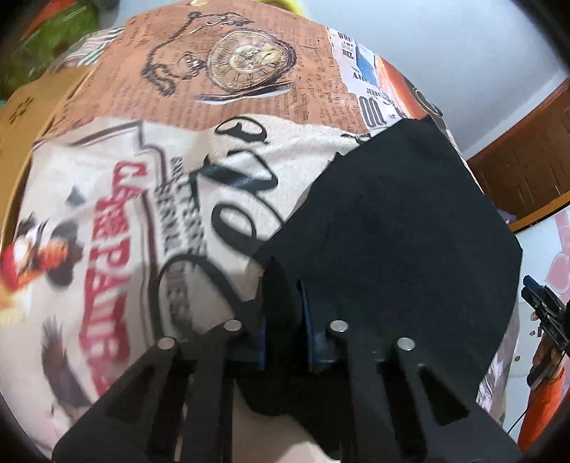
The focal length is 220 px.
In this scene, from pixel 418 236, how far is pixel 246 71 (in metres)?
0.286

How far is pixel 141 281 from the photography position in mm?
110

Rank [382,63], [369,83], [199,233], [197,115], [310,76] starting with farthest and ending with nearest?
[382,63]
[369,83]
[310,76]
[197,115]
[199,233]

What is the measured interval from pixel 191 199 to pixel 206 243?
3.5 cm

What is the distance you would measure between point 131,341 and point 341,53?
1.628 ft

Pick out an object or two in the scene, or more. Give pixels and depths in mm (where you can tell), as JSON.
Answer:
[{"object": "black garment", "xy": [392, 228], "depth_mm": 145}, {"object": "printed blanket", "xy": [221, 64], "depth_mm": 236}, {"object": "cardboard sheet", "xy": [32, 107]}]

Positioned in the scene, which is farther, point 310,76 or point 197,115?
point 310,76

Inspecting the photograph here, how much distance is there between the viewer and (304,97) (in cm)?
23.2

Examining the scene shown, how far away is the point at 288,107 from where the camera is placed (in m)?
0.226

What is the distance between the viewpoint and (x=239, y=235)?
144mm

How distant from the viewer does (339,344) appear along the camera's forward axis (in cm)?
7.0

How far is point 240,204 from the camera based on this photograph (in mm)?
151

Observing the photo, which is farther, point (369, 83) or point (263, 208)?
point (369, 83)

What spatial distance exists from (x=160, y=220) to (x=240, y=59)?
0.257 metres

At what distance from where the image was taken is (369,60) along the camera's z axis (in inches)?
13.40

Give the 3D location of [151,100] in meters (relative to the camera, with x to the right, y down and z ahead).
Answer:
(-0.153, -0.147, 0.183)

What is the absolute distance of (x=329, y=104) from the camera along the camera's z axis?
0.241m

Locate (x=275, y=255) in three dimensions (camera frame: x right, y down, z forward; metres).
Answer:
(-0.006, 0.016, 0.131)
